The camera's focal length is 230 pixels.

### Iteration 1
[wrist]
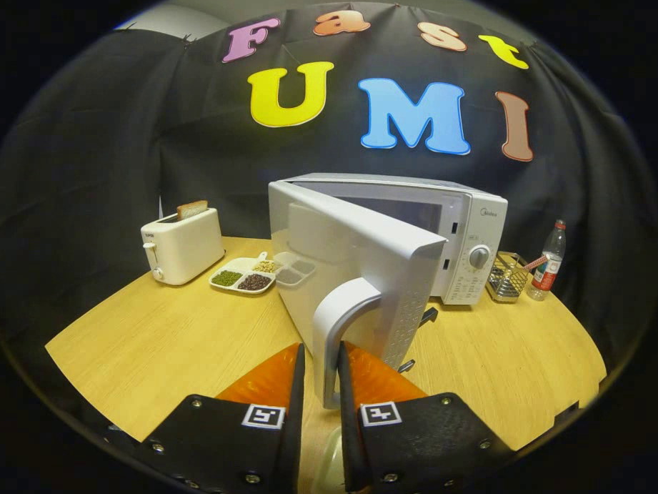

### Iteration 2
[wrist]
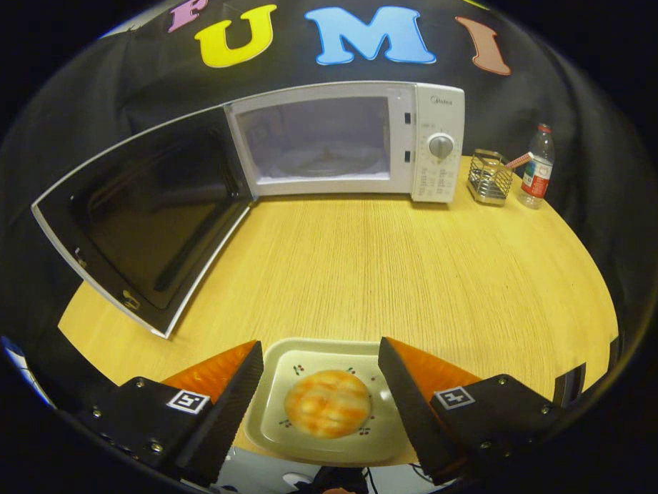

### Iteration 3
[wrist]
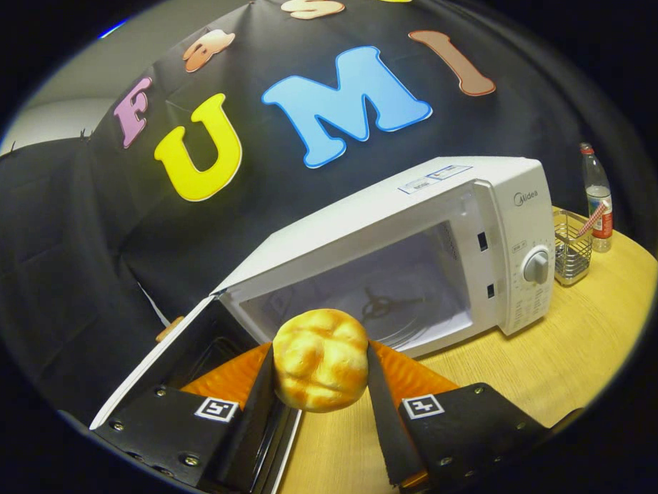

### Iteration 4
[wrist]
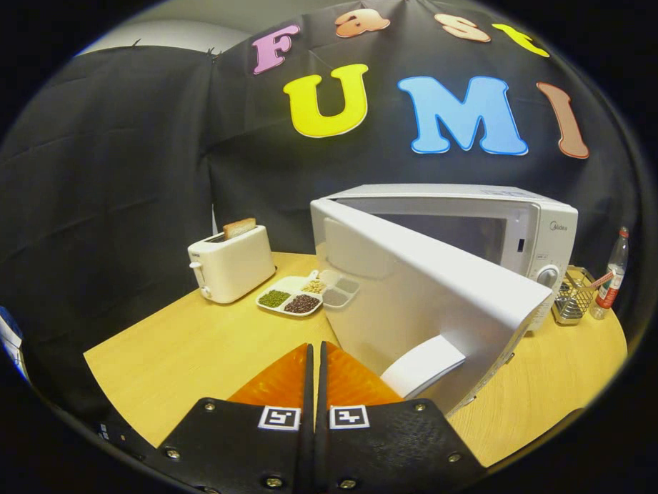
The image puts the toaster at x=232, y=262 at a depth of 20.4 in.
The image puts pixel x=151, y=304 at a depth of 28.0 in.
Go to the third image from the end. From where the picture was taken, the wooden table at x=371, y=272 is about 12.4 in away.
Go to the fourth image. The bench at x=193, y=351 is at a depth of 13.7 in.
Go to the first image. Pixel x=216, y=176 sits 30.7 in from the camera.
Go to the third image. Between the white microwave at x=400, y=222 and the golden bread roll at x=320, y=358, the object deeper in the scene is the white microwave.
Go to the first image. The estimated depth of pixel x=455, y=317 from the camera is 15.0 in.
